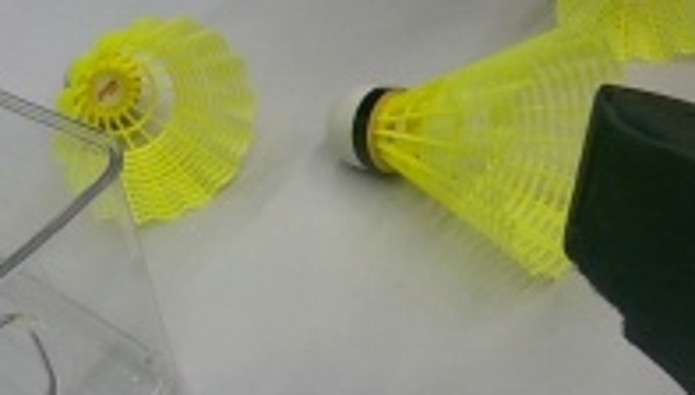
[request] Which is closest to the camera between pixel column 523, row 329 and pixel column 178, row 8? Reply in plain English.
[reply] Pixel column 523, row 329 is in front.
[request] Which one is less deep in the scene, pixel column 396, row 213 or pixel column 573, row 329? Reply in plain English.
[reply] Should be pixel column 573, row 329.
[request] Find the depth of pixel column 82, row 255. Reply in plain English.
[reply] That's 14.0 cm.
